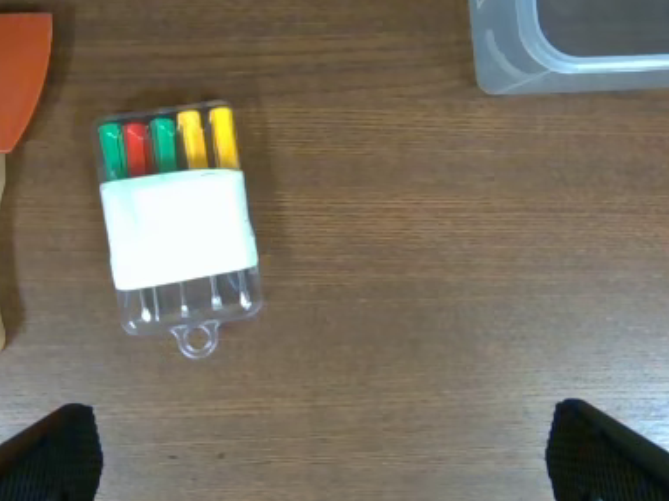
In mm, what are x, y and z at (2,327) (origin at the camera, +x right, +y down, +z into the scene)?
(-176, 41, 298)

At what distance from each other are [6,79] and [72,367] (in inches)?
6.04

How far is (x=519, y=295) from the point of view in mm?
315

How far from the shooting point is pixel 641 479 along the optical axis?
2.77 inches

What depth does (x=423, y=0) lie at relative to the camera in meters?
0.30

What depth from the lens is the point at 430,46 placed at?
0.30 metres

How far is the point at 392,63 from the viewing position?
0.999 feet

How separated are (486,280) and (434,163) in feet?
0.23

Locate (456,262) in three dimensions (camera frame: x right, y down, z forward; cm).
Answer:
(6.7, 0.7, 31.2)

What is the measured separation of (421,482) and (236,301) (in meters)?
0.14

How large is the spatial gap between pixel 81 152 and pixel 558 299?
271mm

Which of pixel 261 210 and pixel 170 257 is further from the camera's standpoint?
pixel 261 210

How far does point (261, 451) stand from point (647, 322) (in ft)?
0.74

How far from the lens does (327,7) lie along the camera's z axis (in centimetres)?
30.1

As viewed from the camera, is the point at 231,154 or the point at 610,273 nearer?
the point at 231,154

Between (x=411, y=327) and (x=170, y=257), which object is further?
(x=411, y=327)

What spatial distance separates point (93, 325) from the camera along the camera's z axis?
303 millimetres

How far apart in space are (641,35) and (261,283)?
0.25 m

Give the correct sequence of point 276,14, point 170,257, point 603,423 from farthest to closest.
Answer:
1. point 276,14
2. point 170,257
3. point 603,423

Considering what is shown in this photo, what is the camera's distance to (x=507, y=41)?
0.788 ft

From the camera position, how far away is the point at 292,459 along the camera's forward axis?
31.3 centimetres

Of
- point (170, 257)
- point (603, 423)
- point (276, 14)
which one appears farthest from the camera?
point (276, 14)

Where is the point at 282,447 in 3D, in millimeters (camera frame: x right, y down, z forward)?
(-29, 107, 312)
